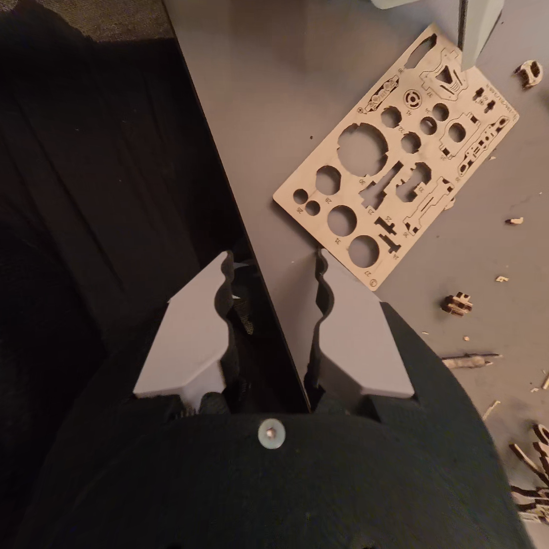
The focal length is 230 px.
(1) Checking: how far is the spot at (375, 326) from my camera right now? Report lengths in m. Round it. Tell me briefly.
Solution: Looking through the camera, the spot at (375, 326) is about 0.08 meters away.
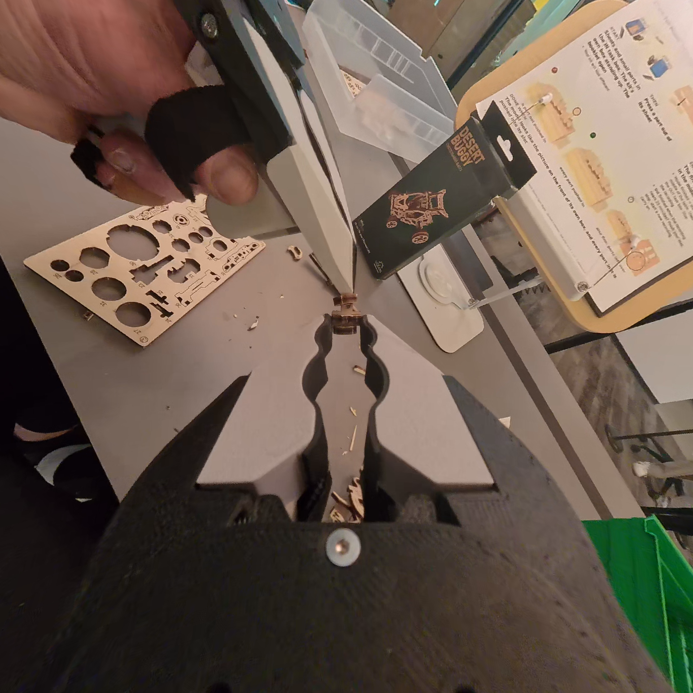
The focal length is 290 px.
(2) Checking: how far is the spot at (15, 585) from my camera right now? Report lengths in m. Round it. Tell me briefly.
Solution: Looking through the camera, the spot at (15, 585) is about 0.15 meters away.
